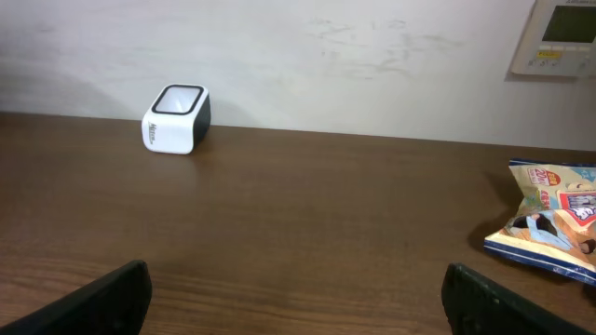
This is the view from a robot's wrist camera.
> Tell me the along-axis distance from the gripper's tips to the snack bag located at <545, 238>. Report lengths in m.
0.192 m
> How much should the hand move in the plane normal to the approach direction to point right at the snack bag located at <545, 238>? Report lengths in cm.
right by 26.8 cm and down by 13.4 cm
